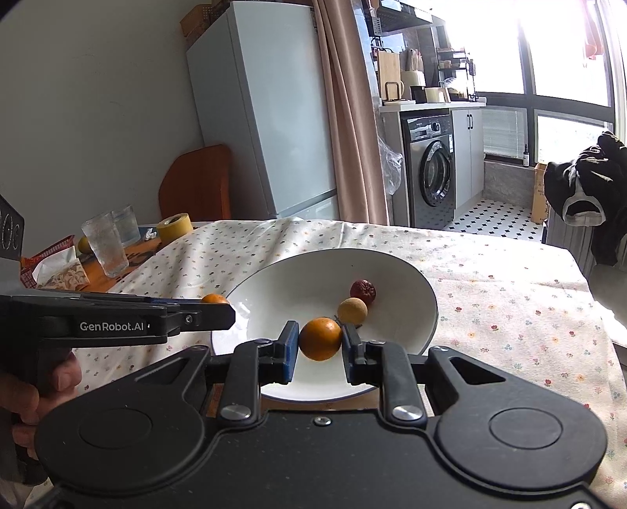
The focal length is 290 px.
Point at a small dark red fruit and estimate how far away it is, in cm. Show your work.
Location: (362, 289)
Opposite edges: (352, 285), (375, 297)
Apparent span = √((375 − 352)² + (297 − 285)²) = 26 px
True span ≈ 2.7 cm
Distance from the camera = focal length × true span ÷ apparent span = 290 × 2.7 ÷ 26 = 30.1 cm
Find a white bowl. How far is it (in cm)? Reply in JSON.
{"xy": [303, 287], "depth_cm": 32.9}
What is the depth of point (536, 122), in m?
1.788
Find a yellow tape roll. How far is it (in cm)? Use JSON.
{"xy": [175, 227], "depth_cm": 55.9}
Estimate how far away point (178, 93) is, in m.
1.140
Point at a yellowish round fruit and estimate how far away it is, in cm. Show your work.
Location: (353, 310)
Opposite edges: (337, 308), (367, 313)
Apparent span = √((367 − 337)² + (313 − 308)²) = 30 px
True span ≈ 2.8 cm
Distance from the camera = focal length × true span ÷ apparent span = 290 × 2.8 ÷ 30 = 27.1 cm
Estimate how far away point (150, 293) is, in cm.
40.4
